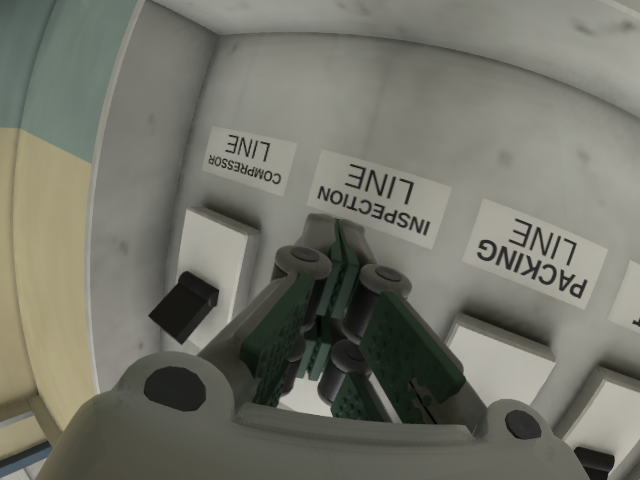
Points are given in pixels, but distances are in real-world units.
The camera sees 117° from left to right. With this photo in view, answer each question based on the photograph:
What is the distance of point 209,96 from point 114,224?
13.9 cm

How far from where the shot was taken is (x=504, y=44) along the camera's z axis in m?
0.129

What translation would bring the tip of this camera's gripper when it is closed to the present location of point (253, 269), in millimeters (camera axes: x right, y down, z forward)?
(-53, 5, 116)

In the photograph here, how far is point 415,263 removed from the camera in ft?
0.622

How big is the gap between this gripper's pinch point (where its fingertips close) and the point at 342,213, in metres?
0.088

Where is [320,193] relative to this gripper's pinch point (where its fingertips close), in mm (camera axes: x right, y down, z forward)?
(0, -50, 85)

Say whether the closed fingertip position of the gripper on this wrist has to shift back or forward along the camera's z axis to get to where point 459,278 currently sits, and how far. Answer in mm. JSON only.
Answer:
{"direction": "forward", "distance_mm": 50}

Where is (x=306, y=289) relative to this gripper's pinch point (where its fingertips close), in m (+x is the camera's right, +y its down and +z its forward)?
(-0.004, -0.007, -0.056)

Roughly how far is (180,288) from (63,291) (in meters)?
0.671

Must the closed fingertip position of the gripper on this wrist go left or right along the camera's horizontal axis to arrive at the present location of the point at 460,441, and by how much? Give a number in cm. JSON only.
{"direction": "right", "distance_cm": 2.1}

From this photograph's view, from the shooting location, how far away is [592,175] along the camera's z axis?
13.5 centimetres

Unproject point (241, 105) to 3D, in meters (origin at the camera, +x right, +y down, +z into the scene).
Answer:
(-0.064, -0.110, 0.236)

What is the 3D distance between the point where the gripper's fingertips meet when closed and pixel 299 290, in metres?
0.059

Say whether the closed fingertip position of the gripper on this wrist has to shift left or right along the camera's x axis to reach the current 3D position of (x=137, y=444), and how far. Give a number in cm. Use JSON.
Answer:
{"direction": "left", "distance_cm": 2.0}

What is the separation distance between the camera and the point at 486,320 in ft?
0.565

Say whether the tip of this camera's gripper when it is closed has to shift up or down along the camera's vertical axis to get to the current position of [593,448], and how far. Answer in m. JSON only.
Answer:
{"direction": "down", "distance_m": 0.122}

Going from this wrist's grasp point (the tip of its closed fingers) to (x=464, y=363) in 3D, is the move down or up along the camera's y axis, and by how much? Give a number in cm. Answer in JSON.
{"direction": "down", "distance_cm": 5.4}

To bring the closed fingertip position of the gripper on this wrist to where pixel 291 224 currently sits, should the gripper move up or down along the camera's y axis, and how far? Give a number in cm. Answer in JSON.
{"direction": "up", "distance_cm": 3.0}

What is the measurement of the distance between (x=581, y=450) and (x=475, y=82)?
0.251 meters

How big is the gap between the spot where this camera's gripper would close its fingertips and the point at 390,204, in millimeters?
88
